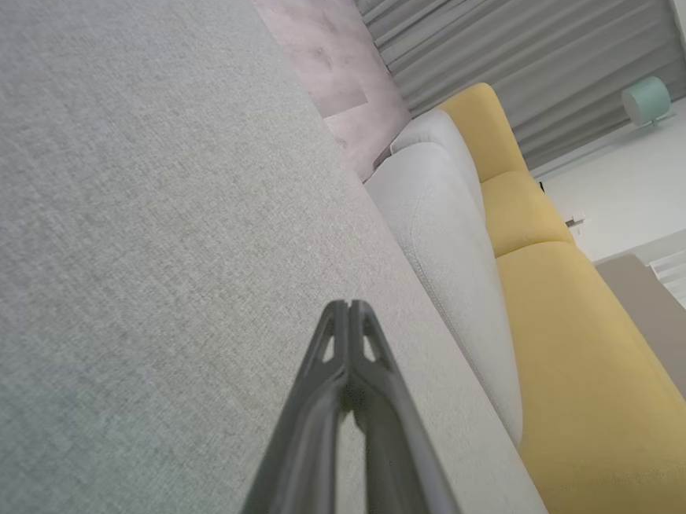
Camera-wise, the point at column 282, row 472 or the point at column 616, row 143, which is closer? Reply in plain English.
Looks like the point at column 282, row 472.
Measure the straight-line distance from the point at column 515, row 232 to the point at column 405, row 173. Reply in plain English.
I get 93.5 cm.
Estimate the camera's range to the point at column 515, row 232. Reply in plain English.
175.9 cm, roughly.
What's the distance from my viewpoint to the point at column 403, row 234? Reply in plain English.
It's 66.6 cm away.
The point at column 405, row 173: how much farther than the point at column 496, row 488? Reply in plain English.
Roughly 71.7 cm.
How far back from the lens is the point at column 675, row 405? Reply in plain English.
Close to 76.3 cm.
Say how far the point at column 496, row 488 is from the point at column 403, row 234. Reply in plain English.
It comes to 41.1 cm.
